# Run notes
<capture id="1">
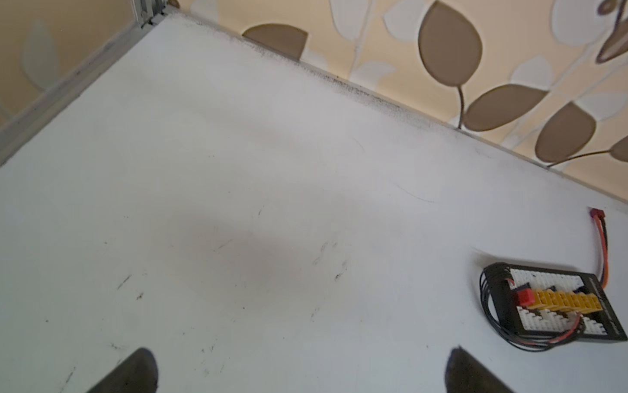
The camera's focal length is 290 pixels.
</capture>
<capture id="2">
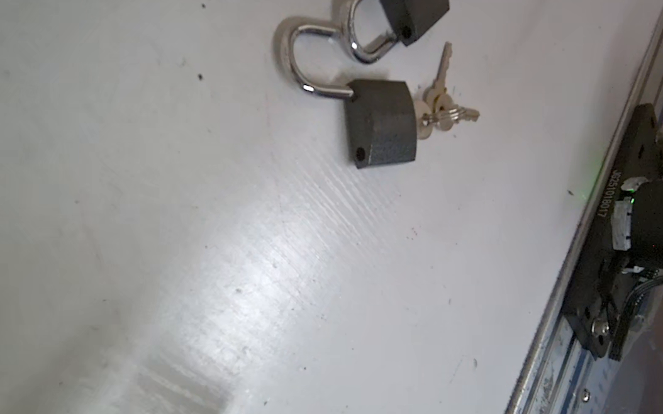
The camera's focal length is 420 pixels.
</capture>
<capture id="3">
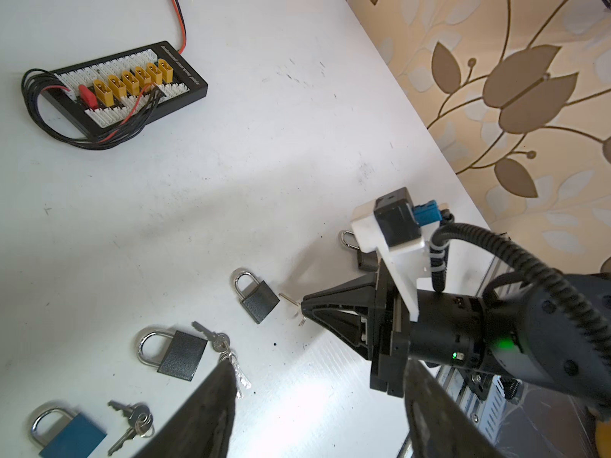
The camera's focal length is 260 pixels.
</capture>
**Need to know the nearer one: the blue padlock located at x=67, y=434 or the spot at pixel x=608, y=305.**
spot at pixel x=608, y=305

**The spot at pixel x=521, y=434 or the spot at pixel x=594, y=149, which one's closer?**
spot at pixel x=521, y=434

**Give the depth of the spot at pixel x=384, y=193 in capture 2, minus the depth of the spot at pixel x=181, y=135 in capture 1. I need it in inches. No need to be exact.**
-5

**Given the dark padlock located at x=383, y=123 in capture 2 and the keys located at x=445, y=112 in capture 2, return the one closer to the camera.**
dark padlock

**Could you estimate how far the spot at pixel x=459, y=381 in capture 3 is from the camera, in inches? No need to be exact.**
15

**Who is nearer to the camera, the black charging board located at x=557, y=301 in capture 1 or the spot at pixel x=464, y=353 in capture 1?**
spot at pixel x=464, y=353 in capture 1

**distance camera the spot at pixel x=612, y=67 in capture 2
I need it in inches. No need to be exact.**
14

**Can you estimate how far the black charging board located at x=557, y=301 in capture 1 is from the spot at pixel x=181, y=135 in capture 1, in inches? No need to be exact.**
17

